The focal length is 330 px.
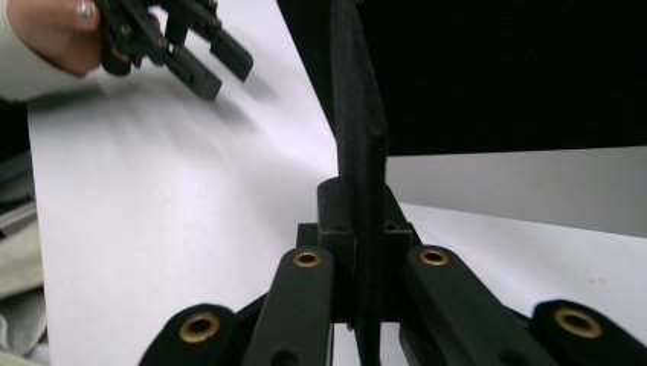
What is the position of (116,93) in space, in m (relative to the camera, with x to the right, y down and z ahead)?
(-0.210, -0.092, 0.337)

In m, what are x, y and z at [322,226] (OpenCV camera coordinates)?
(0.000, 0.011, 0.082)

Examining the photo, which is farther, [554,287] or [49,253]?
[49,253]

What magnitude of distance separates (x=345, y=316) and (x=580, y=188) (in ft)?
0.691

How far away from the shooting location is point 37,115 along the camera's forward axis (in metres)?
0.324

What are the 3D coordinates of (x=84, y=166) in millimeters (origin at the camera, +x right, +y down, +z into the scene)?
(-196, -14, 271)

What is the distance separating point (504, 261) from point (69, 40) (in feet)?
1.179

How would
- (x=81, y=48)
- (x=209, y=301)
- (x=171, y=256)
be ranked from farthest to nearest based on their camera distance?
(x=81, y=48) > (x=171, y=256) > (x=209, y=301)

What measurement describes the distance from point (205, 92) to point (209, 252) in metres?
0.126

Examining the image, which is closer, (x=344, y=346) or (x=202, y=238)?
(x=344, y=346)

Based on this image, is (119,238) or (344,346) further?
(119,238)

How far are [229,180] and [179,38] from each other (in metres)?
0.149

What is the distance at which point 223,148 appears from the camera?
27.1 centimetres

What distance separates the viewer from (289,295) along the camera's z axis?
0.062m

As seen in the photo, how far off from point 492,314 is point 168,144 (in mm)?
281

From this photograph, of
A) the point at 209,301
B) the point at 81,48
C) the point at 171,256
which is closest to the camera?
the point at 209,301

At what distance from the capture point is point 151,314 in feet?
0.611

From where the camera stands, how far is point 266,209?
0.226 m

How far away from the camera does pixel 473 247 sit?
193 millimetres

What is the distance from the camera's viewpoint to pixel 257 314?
0.222 feet

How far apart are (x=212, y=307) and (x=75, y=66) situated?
33.2 centimetres

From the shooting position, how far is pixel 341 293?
0.082 metres

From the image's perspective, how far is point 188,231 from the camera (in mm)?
221
